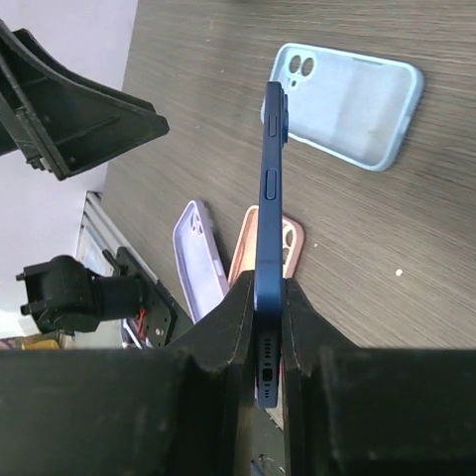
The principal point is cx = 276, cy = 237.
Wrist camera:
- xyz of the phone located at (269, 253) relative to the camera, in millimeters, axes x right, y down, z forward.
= (-2, 4, 112)
